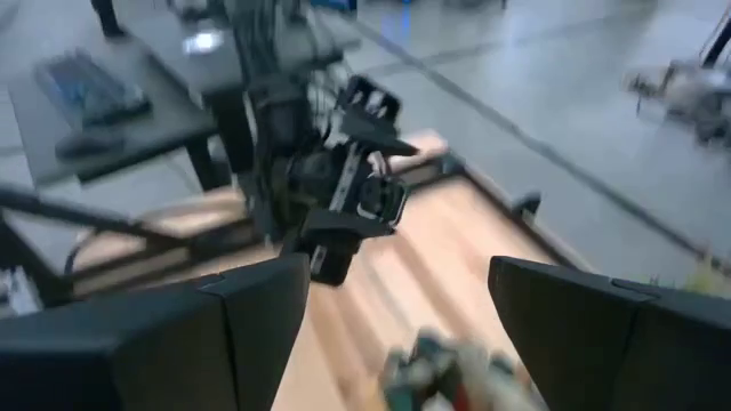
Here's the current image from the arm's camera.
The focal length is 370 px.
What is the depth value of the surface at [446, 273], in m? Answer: That's 0.604 metres.
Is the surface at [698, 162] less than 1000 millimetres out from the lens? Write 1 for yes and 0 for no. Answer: 0
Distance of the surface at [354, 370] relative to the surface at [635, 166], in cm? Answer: Best guess: 257.4 centimetres.
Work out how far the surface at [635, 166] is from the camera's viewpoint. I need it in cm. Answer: Estimated at 233.6 centimetres.
